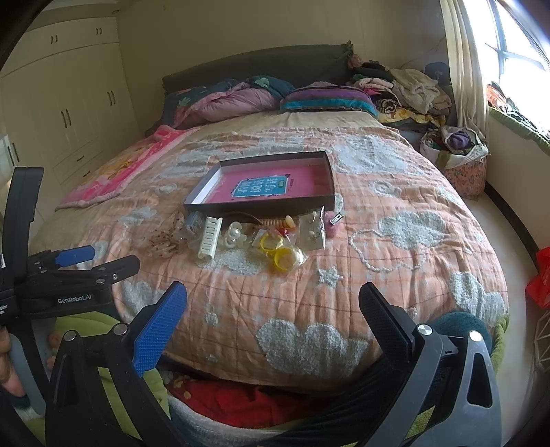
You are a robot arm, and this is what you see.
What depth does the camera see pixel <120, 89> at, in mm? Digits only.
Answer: 1863
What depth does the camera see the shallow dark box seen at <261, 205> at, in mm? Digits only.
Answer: 378
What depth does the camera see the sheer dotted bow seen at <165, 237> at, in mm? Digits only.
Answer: 364
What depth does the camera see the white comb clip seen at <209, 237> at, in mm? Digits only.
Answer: 336
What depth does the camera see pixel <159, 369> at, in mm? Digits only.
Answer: 285
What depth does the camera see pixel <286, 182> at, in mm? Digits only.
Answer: 478
